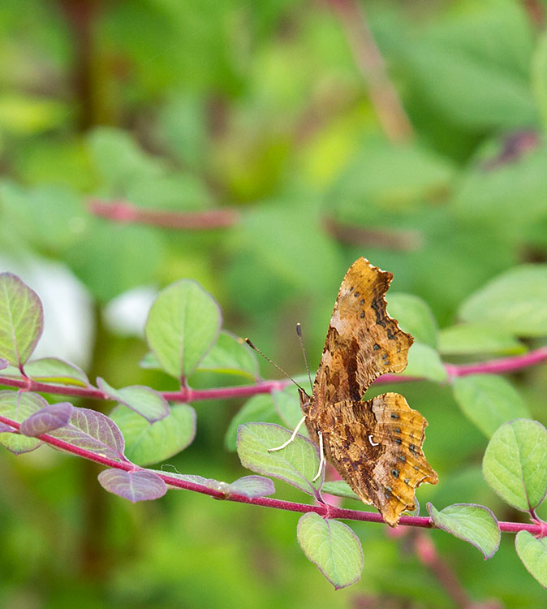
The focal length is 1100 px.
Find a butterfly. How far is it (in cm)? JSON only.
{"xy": [374, 421], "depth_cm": 18.7}
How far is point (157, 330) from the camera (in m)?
0.175
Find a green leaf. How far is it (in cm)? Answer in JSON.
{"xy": [183, 326], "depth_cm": 17.3}
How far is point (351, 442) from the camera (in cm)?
18.6
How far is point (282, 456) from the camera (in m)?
0.157
